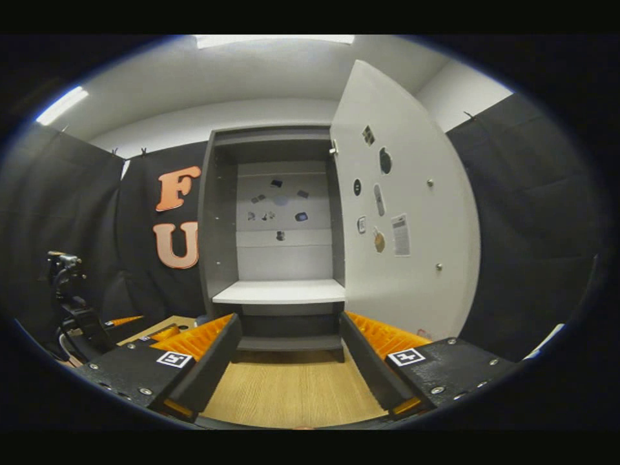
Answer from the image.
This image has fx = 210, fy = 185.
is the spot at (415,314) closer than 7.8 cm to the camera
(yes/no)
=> no
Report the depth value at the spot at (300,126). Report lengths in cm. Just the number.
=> 55.4
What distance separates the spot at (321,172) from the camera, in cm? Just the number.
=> 82.1
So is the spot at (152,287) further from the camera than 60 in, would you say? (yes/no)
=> no
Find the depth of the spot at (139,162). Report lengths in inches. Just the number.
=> 30.3
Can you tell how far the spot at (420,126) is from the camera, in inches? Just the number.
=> 6.1
